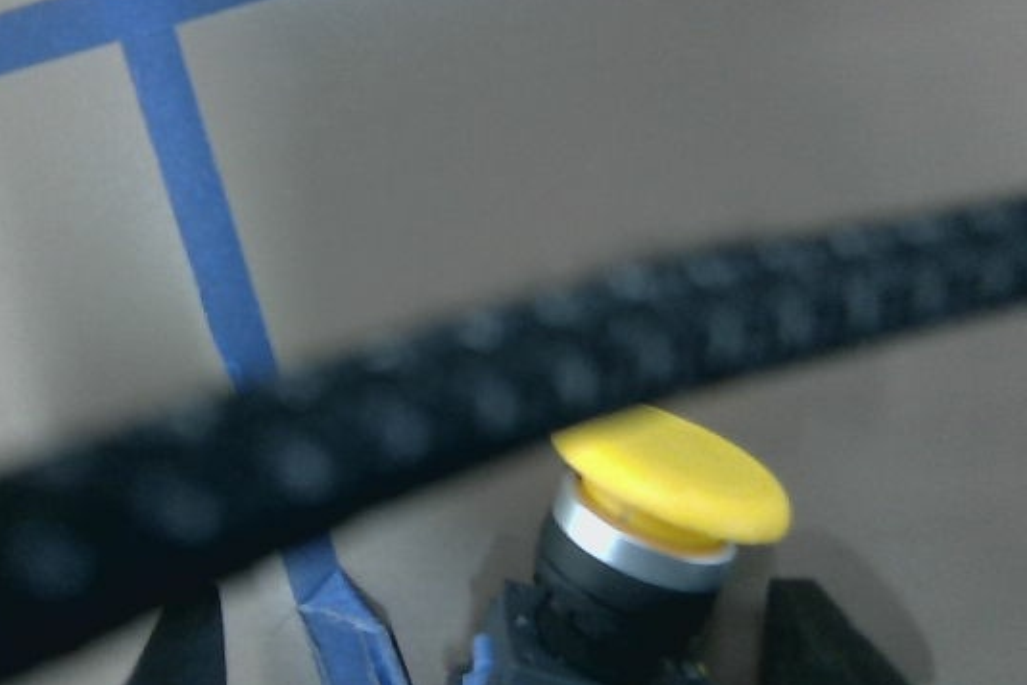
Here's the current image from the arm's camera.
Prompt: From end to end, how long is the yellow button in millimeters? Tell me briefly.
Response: Best guess, 37 mm.

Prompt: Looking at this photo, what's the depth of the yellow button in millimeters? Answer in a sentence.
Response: The yellow button sits about 134 mm away.

